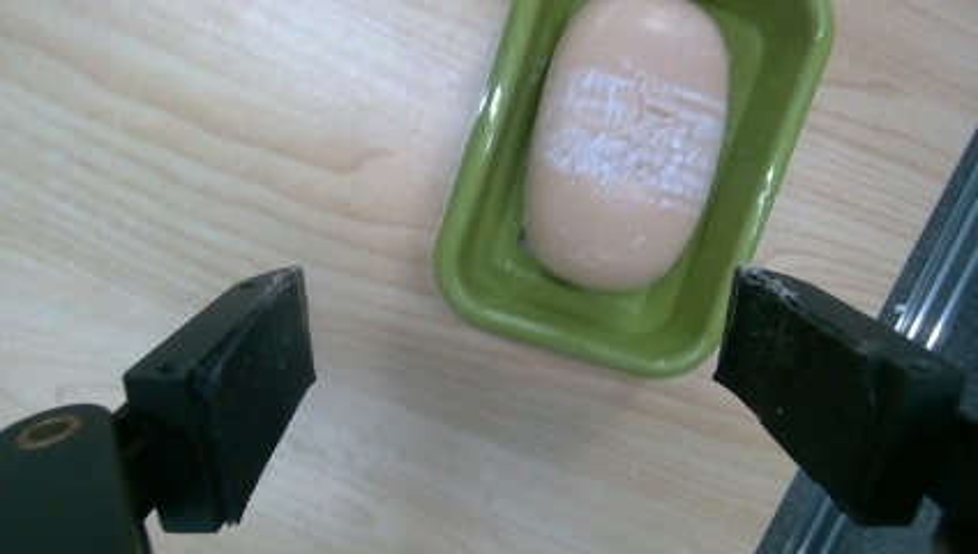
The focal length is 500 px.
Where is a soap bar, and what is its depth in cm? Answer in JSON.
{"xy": [628, 148], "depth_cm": 14.3}
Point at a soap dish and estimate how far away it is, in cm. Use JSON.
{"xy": [508, 296], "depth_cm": 16.1}
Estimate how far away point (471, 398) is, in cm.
19.0
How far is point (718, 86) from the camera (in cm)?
14.4
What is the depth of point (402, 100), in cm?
17.4
